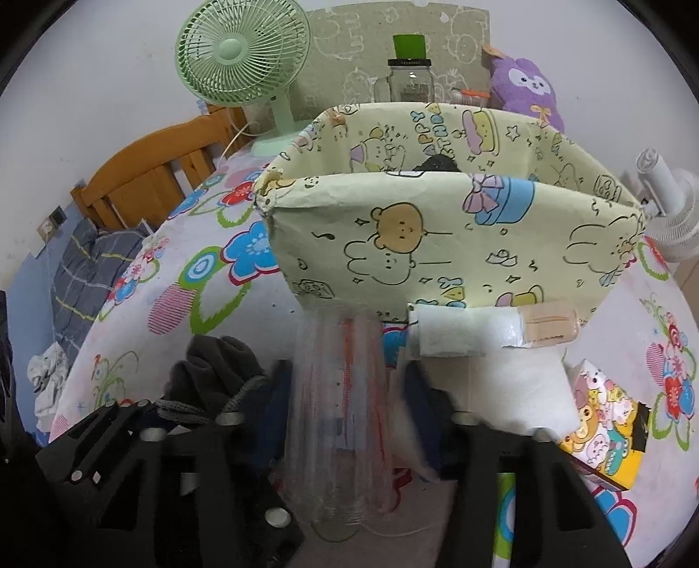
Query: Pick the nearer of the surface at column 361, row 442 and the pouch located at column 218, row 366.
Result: The surface at column 361, row 442, by the look of it.
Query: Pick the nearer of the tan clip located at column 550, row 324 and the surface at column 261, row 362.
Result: The tan clip located at column 550, row 324, by the look of it.
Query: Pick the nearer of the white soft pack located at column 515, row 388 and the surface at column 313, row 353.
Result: The white soft pack located at column 515, row 388, by the look of it.
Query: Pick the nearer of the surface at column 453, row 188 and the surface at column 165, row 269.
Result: The surface at column 453, row 188, by the look of it.
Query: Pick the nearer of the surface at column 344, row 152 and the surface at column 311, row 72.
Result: The surface at column 344, row 152, by the look of it.
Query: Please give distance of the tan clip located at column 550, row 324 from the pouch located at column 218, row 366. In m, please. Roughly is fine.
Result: That's roughly 0.17m.
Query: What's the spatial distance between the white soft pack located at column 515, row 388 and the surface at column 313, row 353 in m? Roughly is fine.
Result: They're about 0.09m apart.
